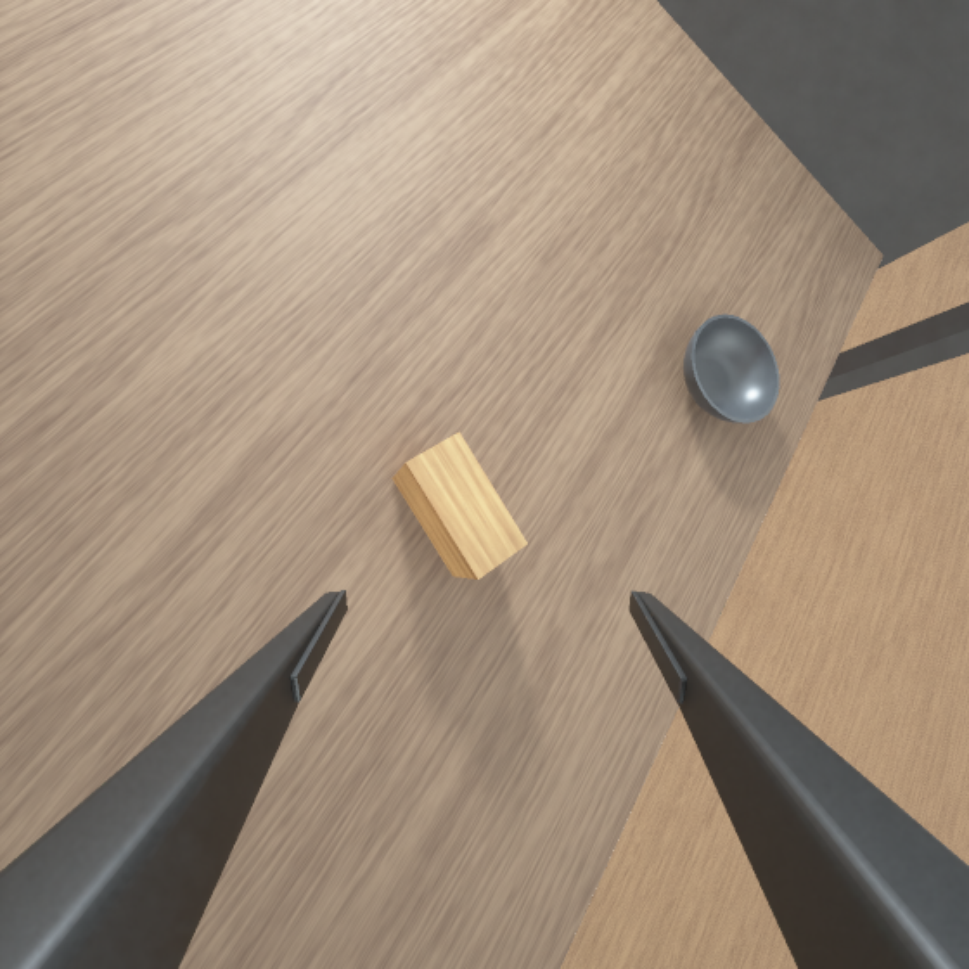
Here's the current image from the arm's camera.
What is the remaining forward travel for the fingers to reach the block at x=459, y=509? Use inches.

The block at x=459, y=509: 5.7 in.

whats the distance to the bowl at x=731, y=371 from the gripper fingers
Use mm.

394 mm from the fingertips.

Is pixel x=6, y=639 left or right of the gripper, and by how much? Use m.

Approximately 0.240 m to the left.

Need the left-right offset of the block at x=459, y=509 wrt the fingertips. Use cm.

It's 1.6 cm to the left.

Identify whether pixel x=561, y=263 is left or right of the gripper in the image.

My answer: right.

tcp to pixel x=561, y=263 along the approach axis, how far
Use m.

I'd say 0.314 m.

